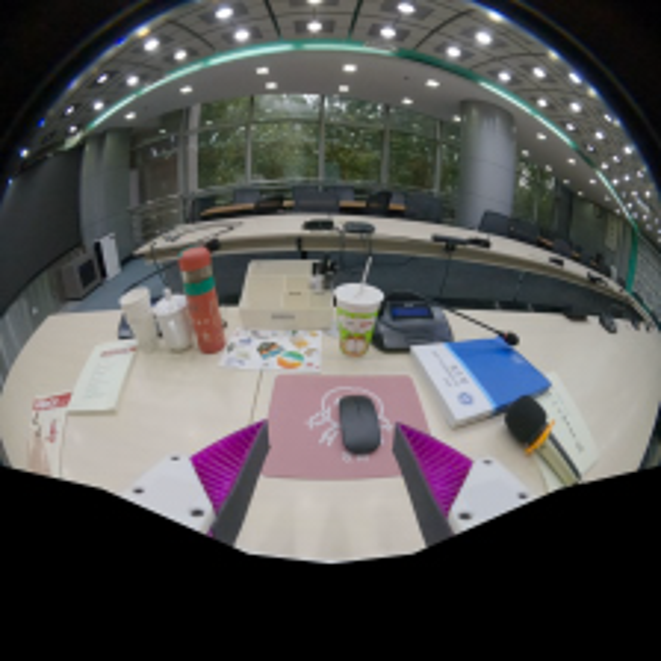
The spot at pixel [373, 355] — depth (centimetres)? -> 54.0 cm
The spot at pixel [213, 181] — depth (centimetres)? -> 409.7 cm
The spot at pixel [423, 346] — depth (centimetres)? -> 53.1 cm
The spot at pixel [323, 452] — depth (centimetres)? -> 34.3 cm
